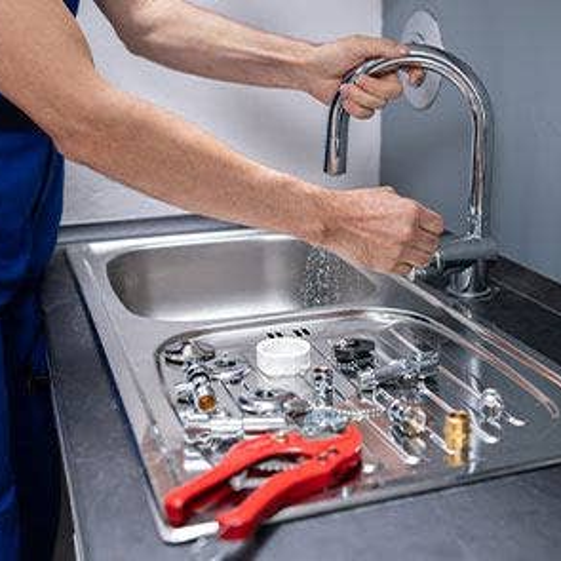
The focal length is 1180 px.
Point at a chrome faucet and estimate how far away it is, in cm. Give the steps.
Position in the image: (476, 238)
Edges: (400, 58), (485, 295)
Span in pixels = sqrt((485 - 400)**2 + (295 - 58)**2) = 252 px
Physical span ~ 31.0 cm
Depth = focal length * physical span / span in pixels = 1180 * 31.0 / 252 = 145.2 cm
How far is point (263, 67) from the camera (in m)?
1.615
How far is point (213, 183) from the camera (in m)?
1.196
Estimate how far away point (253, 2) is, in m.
1.850
